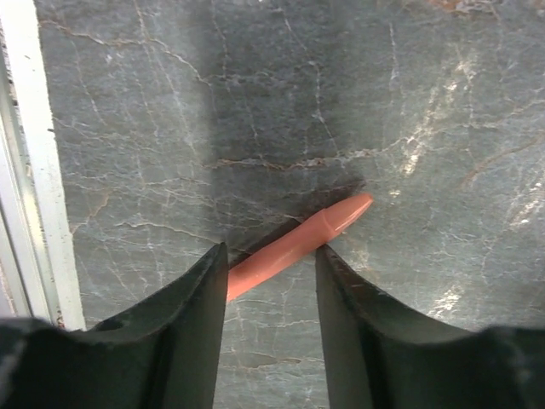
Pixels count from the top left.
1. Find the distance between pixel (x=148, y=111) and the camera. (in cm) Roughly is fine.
12 cm
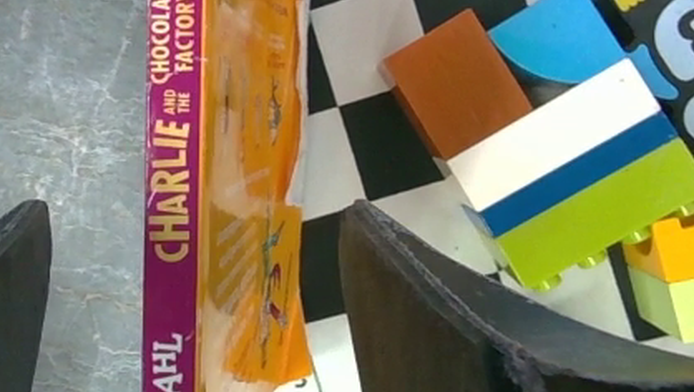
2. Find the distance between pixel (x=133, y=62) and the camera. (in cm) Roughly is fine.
27 cm
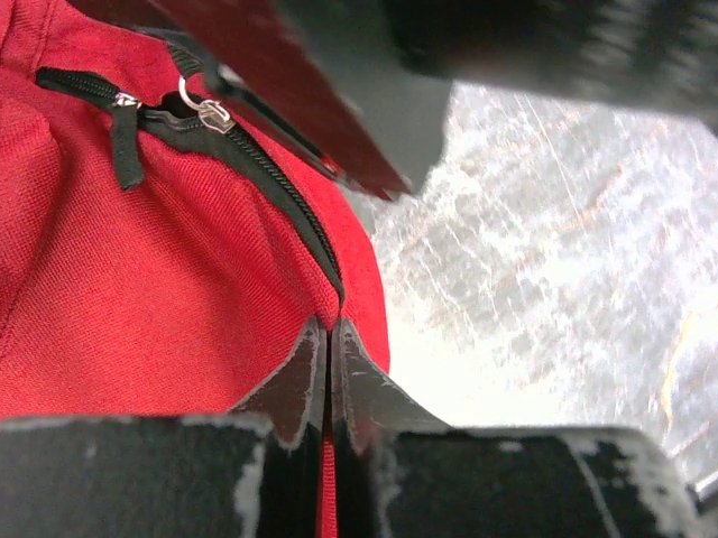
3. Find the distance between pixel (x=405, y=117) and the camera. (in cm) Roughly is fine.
6 cm
